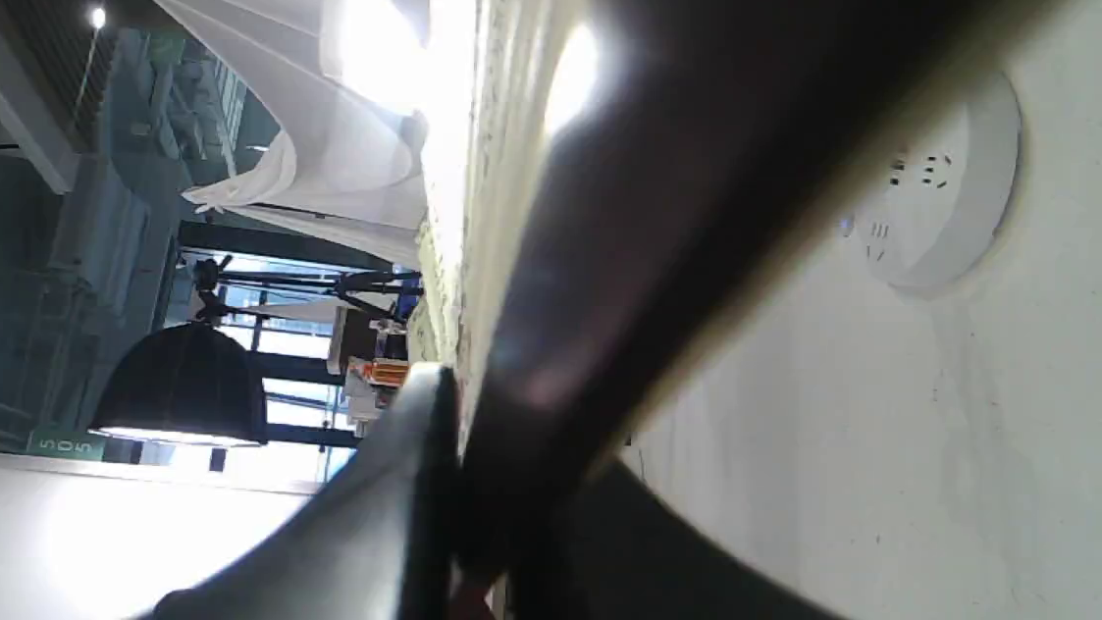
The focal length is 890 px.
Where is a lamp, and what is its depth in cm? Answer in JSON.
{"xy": [183, 395], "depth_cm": 405.7}
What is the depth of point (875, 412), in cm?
58.3
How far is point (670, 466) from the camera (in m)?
0.92
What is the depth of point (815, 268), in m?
0.68
